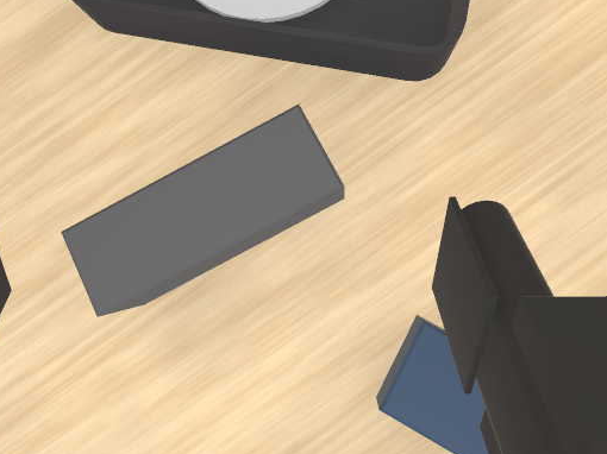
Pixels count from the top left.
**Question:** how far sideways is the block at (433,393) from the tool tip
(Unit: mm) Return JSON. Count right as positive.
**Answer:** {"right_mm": 62}

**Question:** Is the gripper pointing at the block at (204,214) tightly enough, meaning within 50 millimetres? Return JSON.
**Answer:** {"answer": true}

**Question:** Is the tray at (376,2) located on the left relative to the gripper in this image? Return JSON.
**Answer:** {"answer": false}

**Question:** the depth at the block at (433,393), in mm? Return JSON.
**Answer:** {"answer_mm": 187}

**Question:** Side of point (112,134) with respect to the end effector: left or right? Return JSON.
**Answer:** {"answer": "left"}

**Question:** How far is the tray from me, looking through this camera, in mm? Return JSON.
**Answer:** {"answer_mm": 229}

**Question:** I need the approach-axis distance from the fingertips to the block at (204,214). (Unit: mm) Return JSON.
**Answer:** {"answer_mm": 54}

